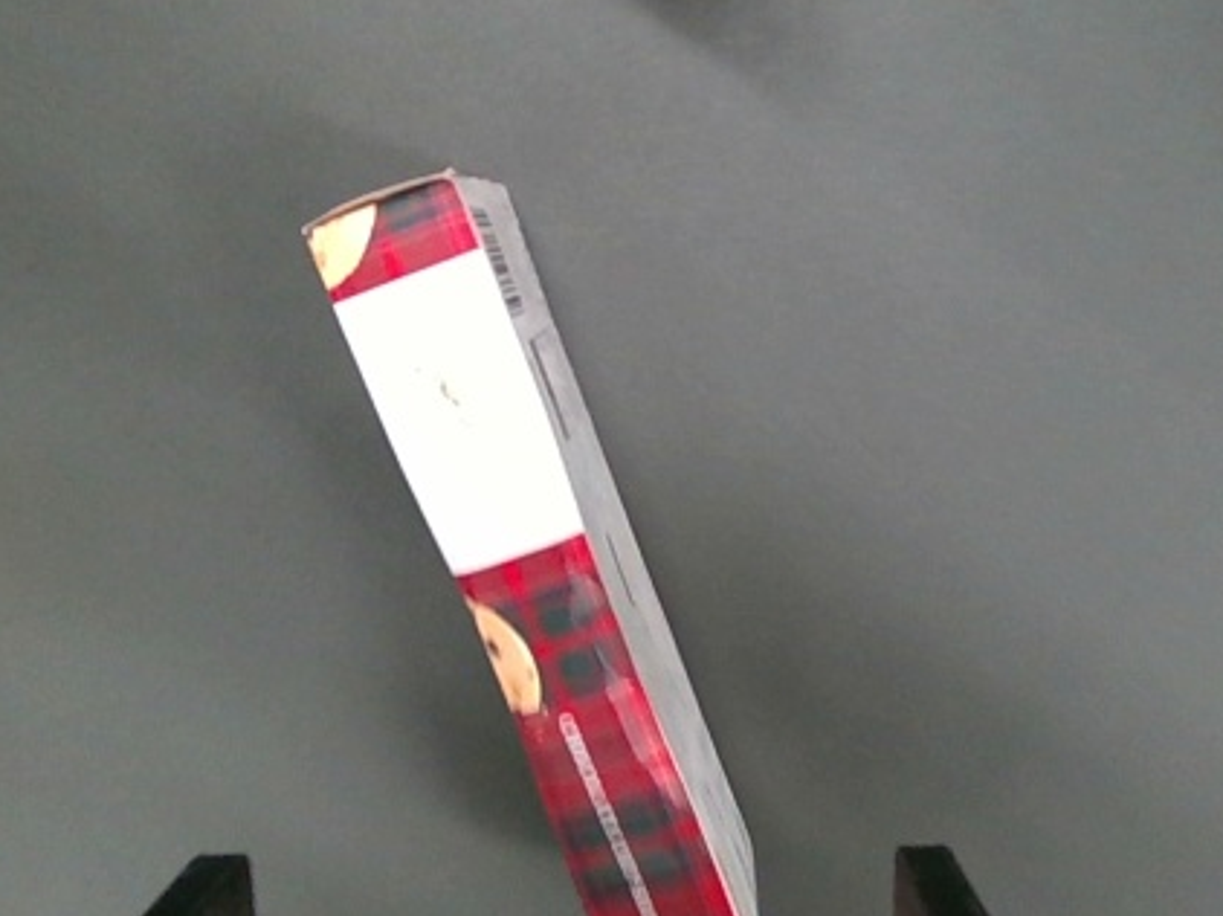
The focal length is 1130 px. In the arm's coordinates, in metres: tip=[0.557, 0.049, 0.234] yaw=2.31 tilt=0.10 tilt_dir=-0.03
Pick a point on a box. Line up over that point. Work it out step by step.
Box: at (537, 604)
Spot straight below the gripper: (650, 516)
Gap right in the image: about -0.023 m
Gap up in the image: about -0.001 m
Image right, in the arm's axes = (cos(yaw), sin(yaw)) = (cos(2.31), sin(2.31)) = (-0.674, 0.739)
Image up, in the arm's axes = (-sin(yaw), cos(yaw)) = (-0.739, -0.674)
Move = gap right * image right + gap up * image up = -0.023 * (-0.674, 0.739) + (-0.001) * (-0.739, -0.674) = (0.016, -0.016) m
New position = tip + move = (0.557, 0.049) + (0.016, -0.016) = (0.573, 0.033) m
Distance to move = sqrt(0.016^2 + (-0.016)^2) = 0.023 m
Lined up before the move (within 0.02 m)? 0.023 >= 0.02, so no
